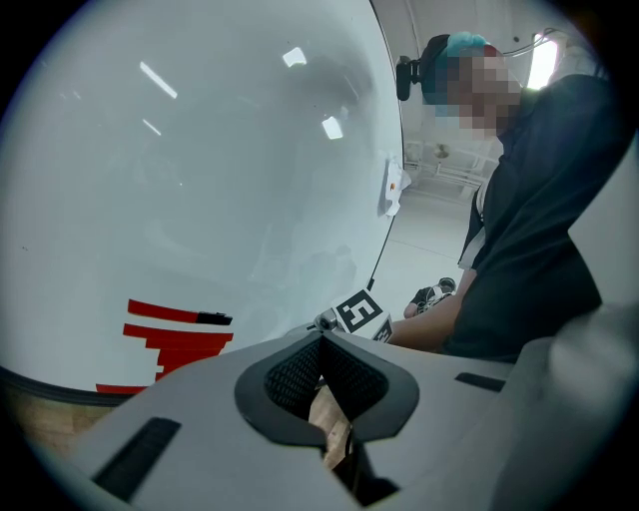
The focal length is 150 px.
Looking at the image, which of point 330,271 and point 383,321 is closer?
point 383,321

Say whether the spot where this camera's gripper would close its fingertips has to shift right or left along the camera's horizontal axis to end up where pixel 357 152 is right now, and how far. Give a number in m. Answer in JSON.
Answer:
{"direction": "right", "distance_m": 0.067}

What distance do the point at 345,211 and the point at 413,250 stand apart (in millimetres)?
2216

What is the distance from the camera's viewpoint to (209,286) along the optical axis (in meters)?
0.120

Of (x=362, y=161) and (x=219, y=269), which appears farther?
(x=362, y=161)

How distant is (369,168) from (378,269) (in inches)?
80.21

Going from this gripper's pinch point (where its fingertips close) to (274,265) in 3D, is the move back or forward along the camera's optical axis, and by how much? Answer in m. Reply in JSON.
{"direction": "forward", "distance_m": 0.074}

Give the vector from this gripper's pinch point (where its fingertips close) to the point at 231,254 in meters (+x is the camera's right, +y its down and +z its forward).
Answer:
(-0.092, -0.053, 0.021)

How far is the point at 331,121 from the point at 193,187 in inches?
8.01

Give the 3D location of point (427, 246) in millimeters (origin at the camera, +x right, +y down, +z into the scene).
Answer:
(1611, -120, 1980)

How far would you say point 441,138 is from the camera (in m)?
1.276

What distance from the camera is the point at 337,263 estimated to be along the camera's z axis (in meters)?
0.345

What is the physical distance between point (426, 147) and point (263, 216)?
241.7cm

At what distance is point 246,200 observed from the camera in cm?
12.6

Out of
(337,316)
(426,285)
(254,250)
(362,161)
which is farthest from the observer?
(426,285)

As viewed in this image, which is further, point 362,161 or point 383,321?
point 362,161

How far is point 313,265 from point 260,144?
0.194m

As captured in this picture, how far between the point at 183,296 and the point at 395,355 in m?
0.162

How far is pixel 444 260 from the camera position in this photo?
179.9 centimetres

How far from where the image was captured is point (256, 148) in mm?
114

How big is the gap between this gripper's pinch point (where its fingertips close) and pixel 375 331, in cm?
8.7

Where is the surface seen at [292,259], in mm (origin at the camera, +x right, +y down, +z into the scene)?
(-40, 8, 209)

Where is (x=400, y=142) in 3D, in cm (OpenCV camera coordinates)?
(35.7, -49.7, 53.0)

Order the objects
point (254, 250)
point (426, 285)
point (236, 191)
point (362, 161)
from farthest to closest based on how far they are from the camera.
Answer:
point (426, 285) > point (362, 161) > point (254, 250) > point (236, 191)

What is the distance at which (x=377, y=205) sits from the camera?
18.19 inches

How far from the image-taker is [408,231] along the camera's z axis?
2.188m

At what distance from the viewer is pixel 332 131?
187mm
